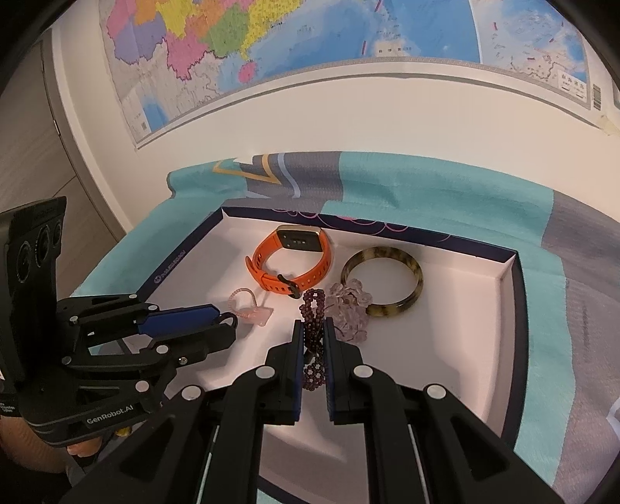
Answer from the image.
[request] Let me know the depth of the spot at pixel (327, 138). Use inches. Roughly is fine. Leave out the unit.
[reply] 10
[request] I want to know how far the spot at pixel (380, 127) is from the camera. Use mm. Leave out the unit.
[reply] 221
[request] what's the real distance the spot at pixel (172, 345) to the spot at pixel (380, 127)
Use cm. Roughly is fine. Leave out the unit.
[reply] 27
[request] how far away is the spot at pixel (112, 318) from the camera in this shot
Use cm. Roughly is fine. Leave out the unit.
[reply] 11
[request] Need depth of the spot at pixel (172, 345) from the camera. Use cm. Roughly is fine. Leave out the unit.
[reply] 11
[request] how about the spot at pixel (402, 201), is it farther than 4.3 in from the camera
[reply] Yes
